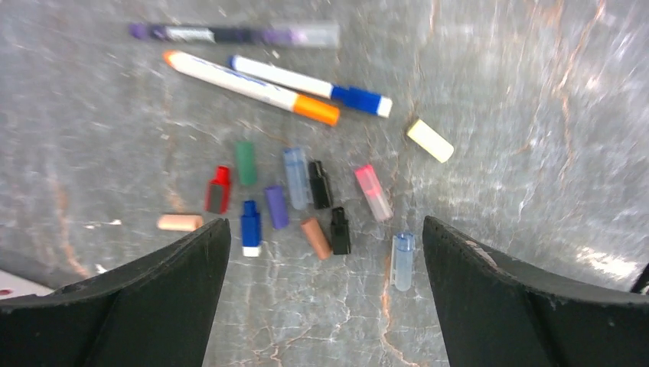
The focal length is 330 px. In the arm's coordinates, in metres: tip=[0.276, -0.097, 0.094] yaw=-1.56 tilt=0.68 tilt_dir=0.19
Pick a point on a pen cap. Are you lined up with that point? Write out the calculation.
Pen cap: pixel (273, 190)
Spot straight below the gripper: (344, 183)
Offset right in the image: about -0.049 m
Offset up in the image: about -0.004 m
Image right, in the arm's axes = (cos(yaw), sin(yaw)) = (cos(-1.56), sin(-1.56)) = (0.011, -1.000)
Image up, in the arm's axes = (-sin(yaw), cos(yaw)) = (1.000, 0.011)
Move = offset right * image right + offset up * image up = -0.049 * (0.011, -1.000) + (-0.004) * (1.000, 0.011) = (-0.005, 0.049) m
New position = tip + move = (0.276, -0.097) + (-0.005, 0.049) = (0.271, -0.048) m
Length of the move = sqrt((-0.005)^2 + 0.049^2) = 0.049 m
Lined up (within 0.02 m)? 0.049 >= 0.02, so no
